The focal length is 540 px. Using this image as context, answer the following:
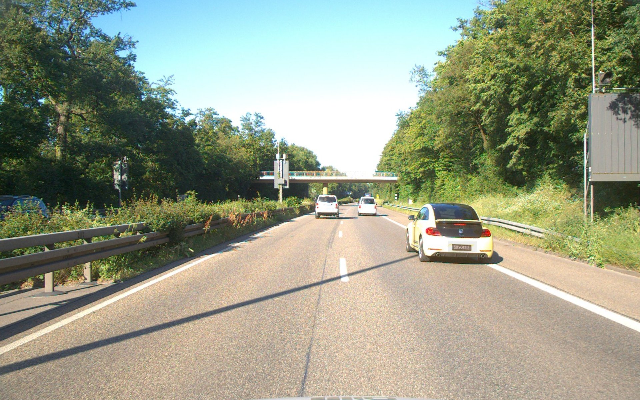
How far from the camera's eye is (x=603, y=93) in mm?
17669

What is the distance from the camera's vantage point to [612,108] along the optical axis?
17667mm

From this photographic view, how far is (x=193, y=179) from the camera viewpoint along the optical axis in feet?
214

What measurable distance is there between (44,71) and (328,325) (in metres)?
31.3

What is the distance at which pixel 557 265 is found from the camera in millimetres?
13021

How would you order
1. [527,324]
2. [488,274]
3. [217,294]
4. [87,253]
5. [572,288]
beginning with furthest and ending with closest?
[488,274], [572,288], [87,253], [217,294], [527,324]

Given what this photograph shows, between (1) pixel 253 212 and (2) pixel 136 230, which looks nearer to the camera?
(2) pixel 136 230

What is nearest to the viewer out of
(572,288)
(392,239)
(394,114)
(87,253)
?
(87,253)

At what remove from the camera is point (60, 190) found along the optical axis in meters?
41.4

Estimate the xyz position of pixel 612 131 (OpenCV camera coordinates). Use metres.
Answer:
(9.42, -2.04, 17.65)

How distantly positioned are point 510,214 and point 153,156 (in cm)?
4776

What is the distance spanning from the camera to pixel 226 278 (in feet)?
33.3

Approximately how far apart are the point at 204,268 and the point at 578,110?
48.1 ft

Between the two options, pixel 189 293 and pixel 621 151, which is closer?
pixel 189 293

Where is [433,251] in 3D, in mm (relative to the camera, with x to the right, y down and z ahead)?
(2506, 1205, 12434)

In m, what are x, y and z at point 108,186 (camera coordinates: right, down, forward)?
(-19.31, -0.88, 47.91)

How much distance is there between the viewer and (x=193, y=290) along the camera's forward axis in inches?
350

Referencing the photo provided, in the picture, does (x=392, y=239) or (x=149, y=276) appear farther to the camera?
(x=392, y=239)

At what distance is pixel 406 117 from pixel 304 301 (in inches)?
2387

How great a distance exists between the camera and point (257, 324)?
21.4ft

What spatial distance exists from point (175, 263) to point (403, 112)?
189 ft

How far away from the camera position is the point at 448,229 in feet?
40.8

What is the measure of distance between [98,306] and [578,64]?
18280mm
